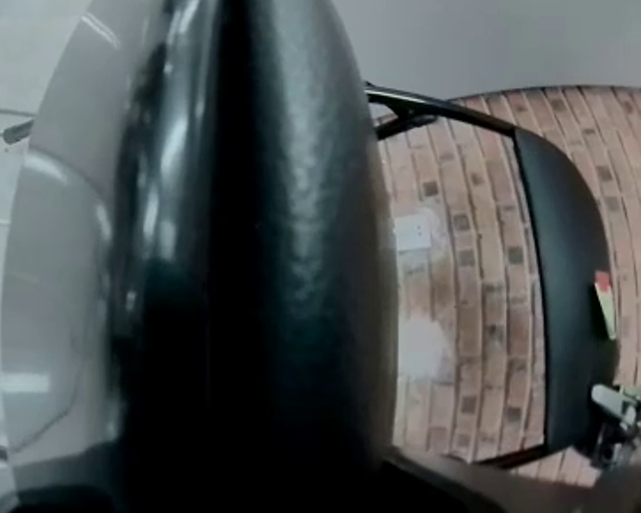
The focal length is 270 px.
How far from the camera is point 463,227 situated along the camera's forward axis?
0.678 meters

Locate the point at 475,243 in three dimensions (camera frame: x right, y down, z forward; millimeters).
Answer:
(373, -43, 660)

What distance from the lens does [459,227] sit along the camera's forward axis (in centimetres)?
68.1

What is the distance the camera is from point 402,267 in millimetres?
715

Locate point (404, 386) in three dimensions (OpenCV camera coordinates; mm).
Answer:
(230, 317, 650)

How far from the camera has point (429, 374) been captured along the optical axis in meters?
0.637

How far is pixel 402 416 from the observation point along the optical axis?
24.91 inches

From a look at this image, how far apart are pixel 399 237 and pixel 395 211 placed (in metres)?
0.073

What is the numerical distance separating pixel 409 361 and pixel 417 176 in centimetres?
47.3

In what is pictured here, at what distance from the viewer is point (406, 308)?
2.267 ft

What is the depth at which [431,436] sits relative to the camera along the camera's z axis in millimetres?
596

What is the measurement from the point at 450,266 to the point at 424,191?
7.79 inches

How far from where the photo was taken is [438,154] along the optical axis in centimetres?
72.9

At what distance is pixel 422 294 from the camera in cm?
68.4

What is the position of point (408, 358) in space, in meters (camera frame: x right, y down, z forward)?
(0.232, 0.245, 0.664)

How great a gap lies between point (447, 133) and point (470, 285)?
39.4 centimetres
